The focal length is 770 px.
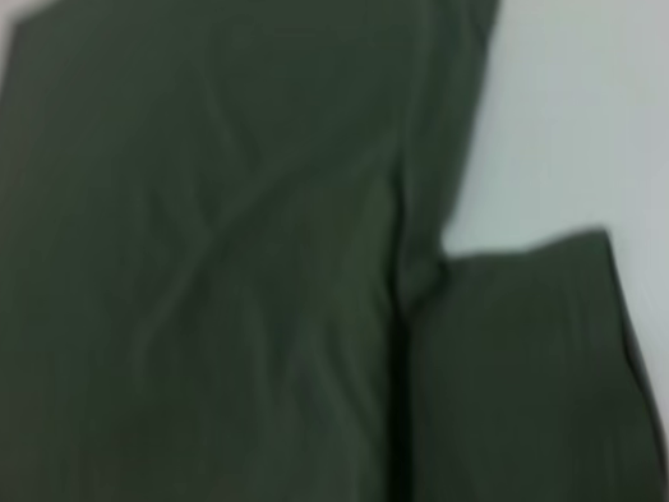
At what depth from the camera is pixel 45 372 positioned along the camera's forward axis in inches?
20.97

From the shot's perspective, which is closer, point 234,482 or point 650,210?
point 650,210

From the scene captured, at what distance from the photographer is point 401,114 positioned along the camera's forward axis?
1.394 feet

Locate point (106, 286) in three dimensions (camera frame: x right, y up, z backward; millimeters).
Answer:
(-155, -24, -535)

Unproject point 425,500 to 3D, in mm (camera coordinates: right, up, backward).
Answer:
(37, -101, -315)

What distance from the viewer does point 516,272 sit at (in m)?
0.333

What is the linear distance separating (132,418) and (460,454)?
0.722ft

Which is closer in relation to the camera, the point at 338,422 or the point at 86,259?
the point at 338,422

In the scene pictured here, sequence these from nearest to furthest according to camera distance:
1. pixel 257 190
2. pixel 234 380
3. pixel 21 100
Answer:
pixel 234 380 < pixel 257 190 < pixel 21 100

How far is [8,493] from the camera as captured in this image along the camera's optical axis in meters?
0.496

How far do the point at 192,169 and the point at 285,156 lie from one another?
0.294ft

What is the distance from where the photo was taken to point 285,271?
0.427 meters

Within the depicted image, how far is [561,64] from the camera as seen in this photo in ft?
1.212

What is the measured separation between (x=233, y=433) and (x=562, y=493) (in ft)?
0.587

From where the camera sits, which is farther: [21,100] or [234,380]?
[21,100]

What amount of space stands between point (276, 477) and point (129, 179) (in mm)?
294

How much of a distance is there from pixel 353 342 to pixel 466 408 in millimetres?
73

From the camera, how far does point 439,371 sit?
336 millimetres

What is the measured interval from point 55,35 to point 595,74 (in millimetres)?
610

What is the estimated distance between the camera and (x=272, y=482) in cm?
36.8

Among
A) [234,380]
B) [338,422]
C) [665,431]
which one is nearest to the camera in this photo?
[665,431]

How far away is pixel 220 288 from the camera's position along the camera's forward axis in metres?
0.457

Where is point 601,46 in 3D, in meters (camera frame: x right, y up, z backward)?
(0.125, 0.095, -0.359)
